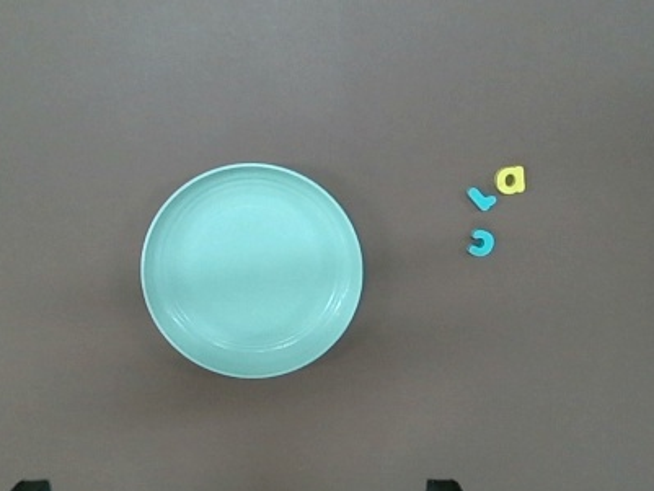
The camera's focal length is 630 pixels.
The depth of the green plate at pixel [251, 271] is 58 cm.
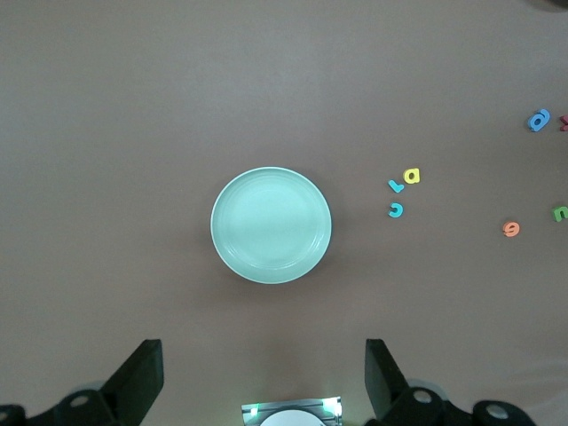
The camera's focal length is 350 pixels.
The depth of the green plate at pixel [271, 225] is 59 cm.
